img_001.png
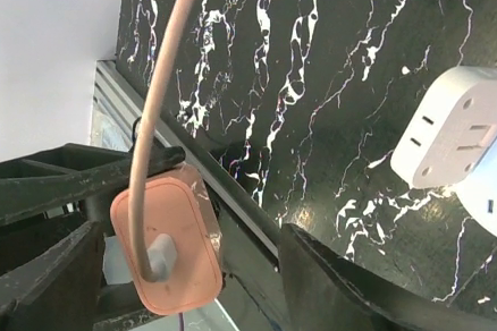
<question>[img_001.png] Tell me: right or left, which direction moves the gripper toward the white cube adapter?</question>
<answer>right</answer>
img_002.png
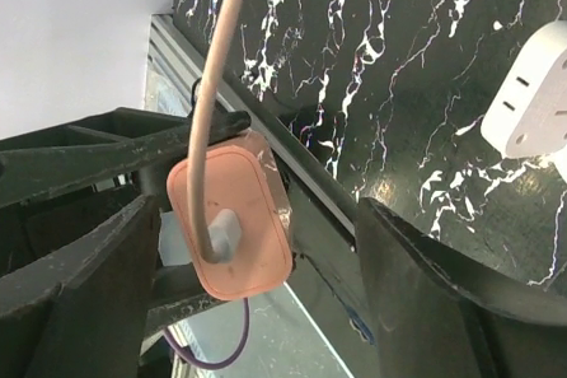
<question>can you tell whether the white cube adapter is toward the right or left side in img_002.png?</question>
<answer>right</answer>
